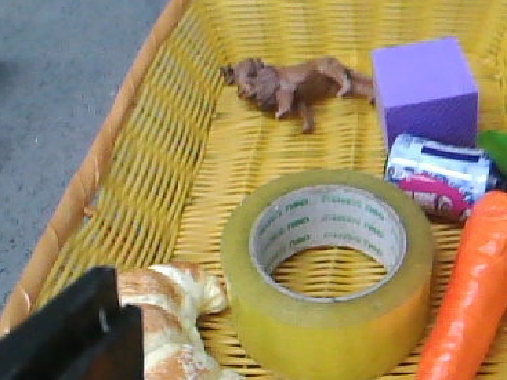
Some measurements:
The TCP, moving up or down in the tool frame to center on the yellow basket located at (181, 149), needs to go 11.0cm down.
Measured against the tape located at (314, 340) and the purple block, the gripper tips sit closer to the tape.
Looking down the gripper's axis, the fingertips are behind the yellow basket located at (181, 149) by 33.3cm.
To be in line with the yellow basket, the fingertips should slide 10.1cm left.
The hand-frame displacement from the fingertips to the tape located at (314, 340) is 0.7cm left, 13.2cm down and 16.0cm forward.
